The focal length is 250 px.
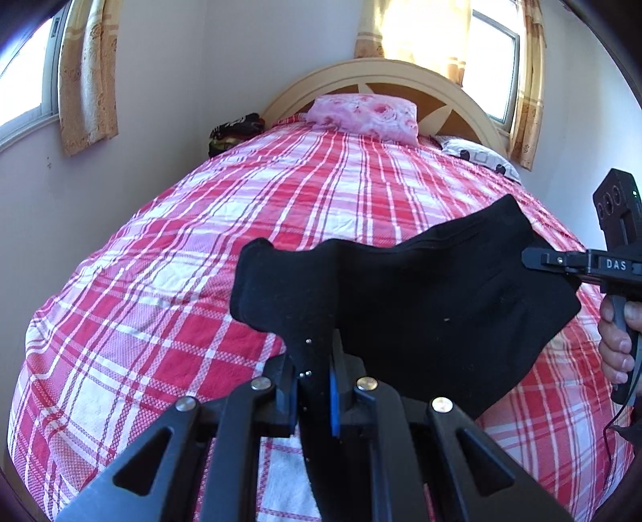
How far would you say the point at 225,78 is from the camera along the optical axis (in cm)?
123.2

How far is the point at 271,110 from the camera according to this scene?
1.368 m

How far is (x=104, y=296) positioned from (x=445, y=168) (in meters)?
1.040

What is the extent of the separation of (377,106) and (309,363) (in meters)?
1.251

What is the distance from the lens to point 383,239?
316 mm

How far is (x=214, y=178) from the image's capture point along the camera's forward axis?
44.9 centimetres

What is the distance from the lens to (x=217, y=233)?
0.289 meters

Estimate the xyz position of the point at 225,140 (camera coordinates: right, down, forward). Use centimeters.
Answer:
(-50.7, -77.0, 120.0)

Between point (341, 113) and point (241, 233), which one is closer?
point (241, 233)

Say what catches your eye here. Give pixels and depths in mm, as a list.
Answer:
- white patterned pillow (477, 154): 1061 mm
- pink floral pillow (365, 114): 951 mm
- bed (280, 209): 351 mm
- curved headboard (384, 70): 1101 mm

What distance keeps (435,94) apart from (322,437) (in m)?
1.819

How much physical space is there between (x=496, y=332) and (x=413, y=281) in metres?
0.077

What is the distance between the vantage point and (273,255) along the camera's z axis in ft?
0.462

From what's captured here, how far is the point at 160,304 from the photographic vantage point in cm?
19.6

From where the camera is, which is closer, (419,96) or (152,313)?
(152,313)

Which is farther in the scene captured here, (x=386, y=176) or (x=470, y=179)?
(x=470, y=179)

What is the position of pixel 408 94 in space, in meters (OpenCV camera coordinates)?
(0.612, -1.165, 1.184)

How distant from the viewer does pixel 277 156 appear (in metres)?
0.585
